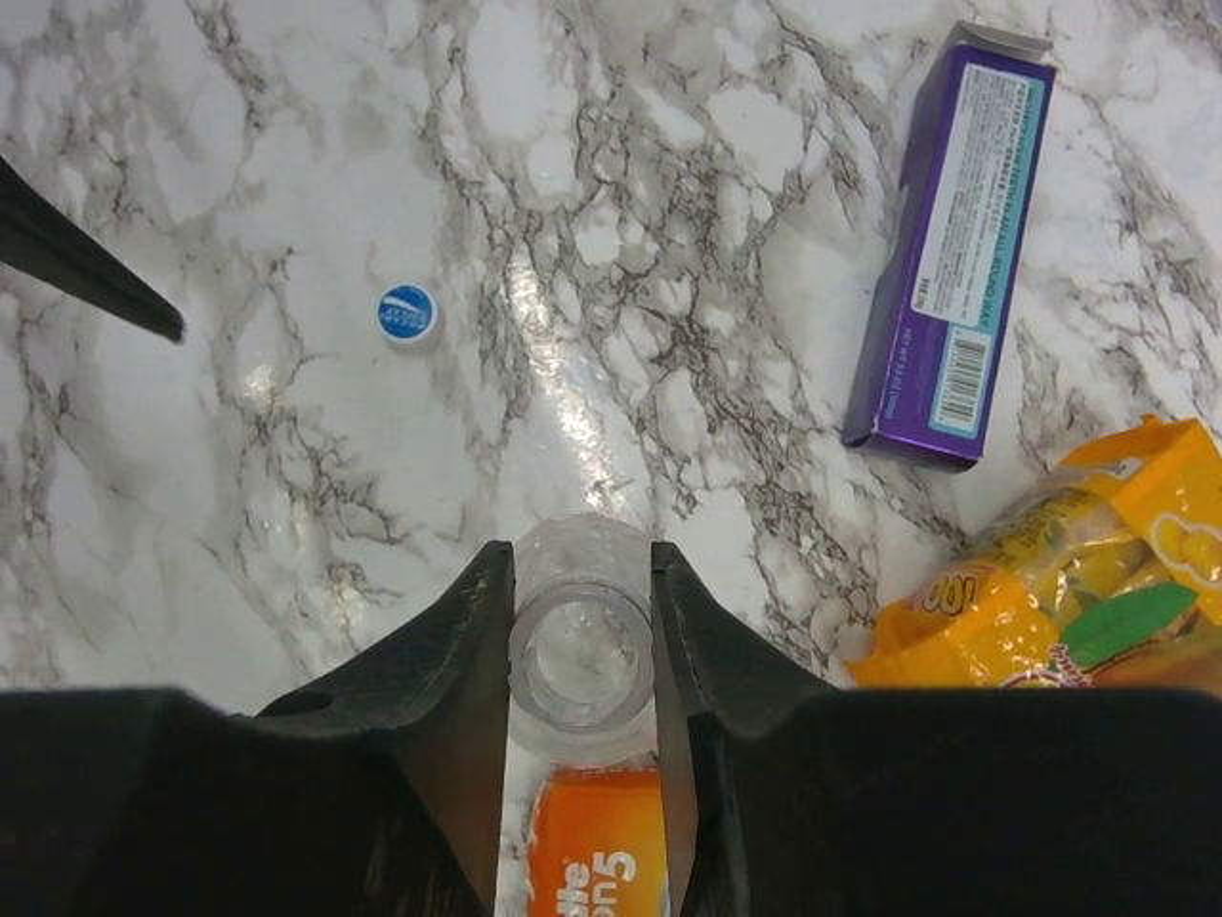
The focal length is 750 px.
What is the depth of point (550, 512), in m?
0.343
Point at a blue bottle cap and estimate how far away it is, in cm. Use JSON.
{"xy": [409, 316], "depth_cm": 33.5}
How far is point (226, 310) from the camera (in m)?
0.348
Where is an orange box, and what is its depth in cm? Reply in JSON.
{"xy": [596, 864], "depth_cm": 30.7}
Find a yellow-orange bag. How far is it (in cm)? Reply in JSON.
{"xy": [1093, 583], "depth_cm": 28.2}
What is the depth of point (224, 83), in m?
0.361
